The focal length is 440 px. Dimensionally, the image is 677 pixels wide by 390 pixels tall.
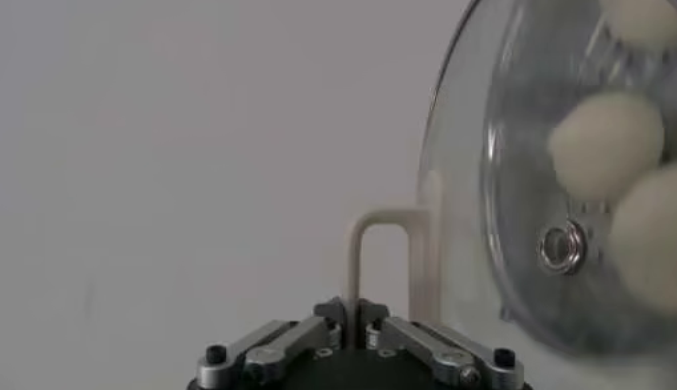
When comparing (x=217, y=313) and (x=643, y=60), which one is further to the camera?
(x=217, y=313)

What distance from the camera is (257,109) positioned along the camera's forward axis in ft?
1.777

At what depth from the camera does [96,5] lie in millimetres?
535

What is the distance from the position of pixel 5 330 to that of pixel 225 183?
0.324 m

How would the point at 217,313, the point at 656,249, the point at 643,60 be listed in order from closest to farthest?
1. the point at 656,249
2. the point at 643,60
3. the point at 217,313

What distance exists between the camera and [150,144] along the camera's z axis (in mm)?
531

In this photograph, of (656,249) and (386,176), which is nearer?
(656,249)

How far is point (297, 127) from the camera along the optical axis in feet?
1.784

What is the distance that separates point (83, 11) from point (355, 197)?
41.1 cm

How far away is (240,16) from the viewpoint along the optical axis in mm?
545

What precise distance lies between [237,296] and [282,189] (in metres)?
0.141

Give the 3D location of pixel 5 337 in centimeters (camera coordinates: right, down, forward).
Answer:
(-40.8, 17.4, 51.4)

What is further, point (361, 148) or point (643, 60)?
point (361, 148)

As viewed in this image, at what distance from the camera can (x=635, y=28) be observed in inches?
10.12

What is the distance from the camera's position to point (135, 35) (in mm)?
536

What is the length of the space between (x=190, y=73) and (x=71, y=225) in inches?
9.35

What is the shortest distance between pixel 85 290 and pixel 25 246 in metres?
0.092

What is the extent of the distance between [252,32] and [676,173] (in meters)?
0.474

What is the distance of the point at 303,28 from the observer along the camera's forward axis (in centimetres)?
55.0

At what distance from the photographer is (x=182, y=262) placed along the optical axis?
0.525m

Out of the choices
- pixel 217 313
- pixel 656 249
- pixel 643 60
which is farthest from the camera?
pixel 217 313

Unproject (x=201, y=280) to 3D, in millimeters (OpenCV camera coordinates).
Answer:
(-168, 103, 525)

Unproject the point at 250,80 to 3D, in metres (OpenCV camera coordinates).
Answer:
(-0.110, -0.142, 0.543)
